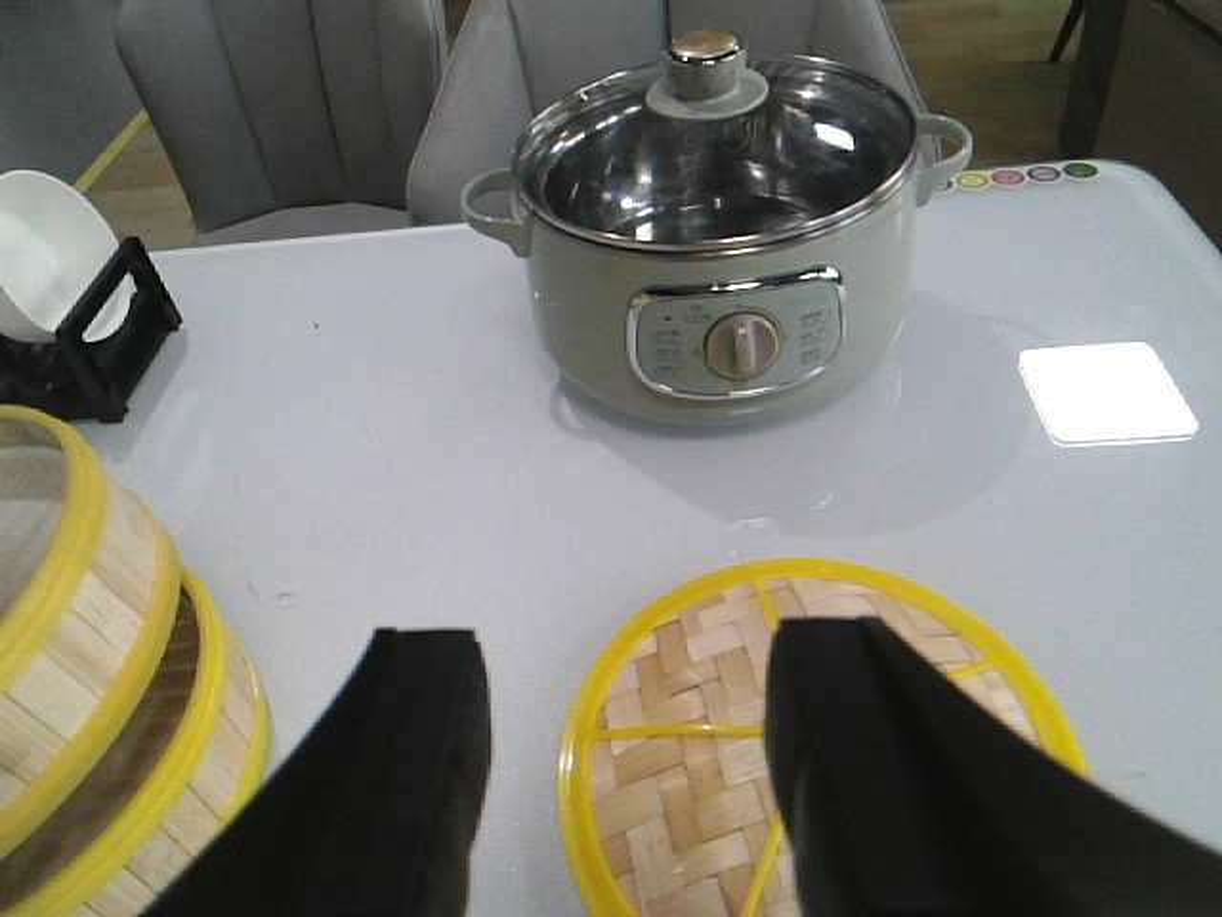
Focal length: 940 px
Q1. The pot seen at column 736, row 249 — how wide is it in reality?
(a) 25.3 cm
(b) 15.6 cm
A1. a

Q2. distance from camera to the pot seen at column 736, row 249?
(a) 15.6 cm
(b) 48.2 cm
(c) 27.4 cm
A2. b

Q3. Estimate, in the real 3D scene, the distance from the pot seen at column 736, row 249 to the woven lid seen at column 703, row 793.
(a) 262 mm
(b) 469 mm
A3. a

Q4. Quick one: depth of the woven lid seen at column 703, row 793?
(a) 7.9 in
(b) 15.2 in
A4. b

